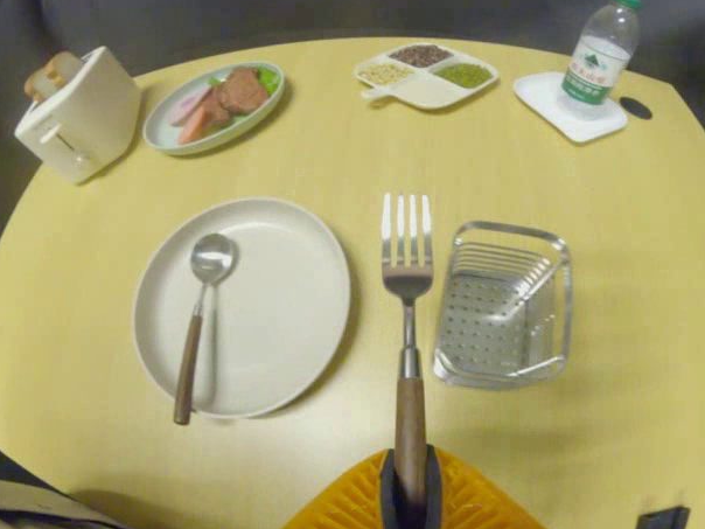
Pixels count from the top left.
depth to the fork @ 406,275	15.7 centimetres
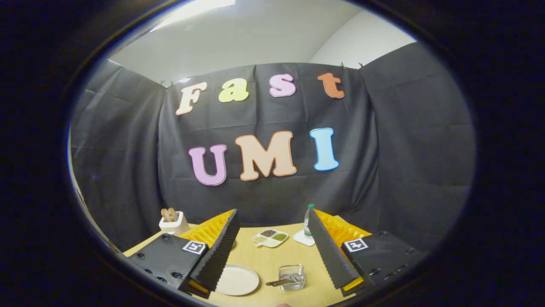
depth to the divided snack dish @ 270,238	61.4 centimetres
